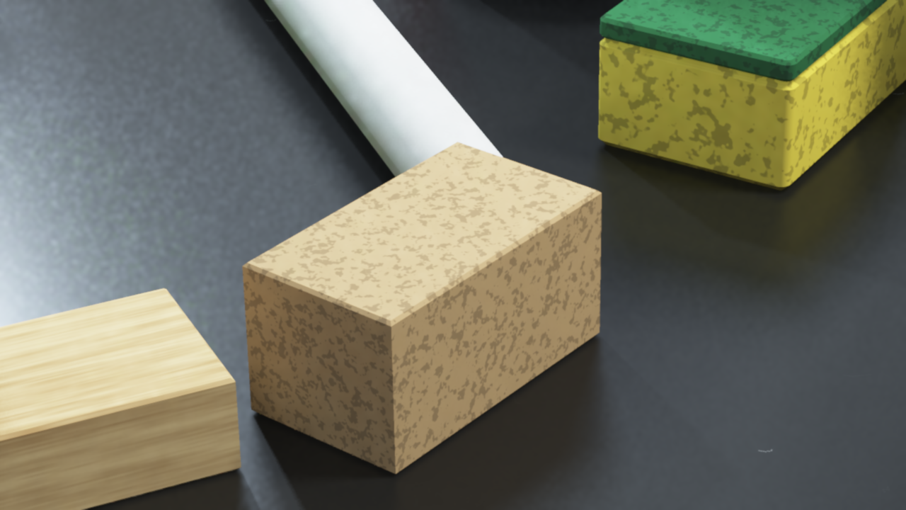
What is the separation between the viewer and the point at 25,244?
66.6cm

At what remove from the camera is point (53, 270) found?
0.654 meters

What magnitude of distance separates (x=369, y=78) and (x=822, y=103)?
0.393ft

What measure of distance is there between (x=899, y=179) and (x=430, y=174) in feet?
0.479

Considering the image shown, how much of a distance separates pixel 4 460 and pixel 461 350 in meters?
0.103

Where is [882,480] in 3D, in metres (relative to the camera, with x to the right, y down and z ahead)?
(0.093, 0.049, 0.568)

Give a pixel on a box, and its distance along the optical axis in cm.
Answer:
(422,304), 56.0 cm

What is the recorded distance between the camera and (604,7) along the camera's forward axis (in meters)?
0.790

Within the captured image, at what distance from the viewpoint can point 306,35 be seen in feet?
2.419

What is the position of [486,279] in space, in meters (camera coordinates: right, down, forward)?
(0.007, 0.005, 0.577)

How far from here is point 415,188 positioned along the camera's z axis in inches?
23.84

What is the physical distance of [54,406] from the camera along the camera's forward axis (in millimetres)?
555

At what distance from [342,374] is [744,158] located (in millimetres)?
161

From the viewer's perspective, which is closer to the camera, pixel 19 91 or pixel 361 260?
pixel 361 260

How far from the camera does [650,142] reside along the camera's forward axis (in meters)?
0.699

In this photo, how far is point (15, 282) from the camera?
649 mm

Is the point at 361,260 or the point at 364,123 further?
the point at 364,123
